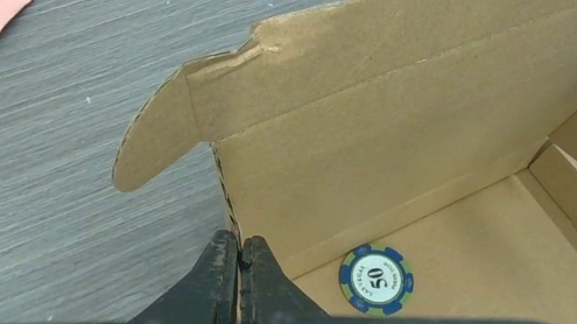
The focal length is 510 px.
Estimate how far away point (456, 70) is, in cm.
15.5
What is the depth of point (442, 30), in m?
0.134
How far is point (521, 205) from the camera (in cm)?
29.1
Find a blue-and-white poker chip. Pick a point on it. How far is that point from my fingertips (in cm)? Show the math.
Where the fingertips would meet: at (237, 247), depth ≈ 14.9 cm
Blue-and-white poker chip: at (374, 272), depth ≈ 27.6 cm
Forward = object depth − fingertip depth = 27.6 − 14.9 = 12.7 cm
Right of the fingertips ≈ 7.3 cm
Down from the fingertips ≈ 2.9 cm
Distance = √(forward² + right² + down²) = √(12.7² + 7.3² + 2.9²) = 14.9 cm
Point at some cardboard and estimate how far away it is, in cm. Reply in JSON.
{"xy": [405, 117], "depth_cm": 16.9}
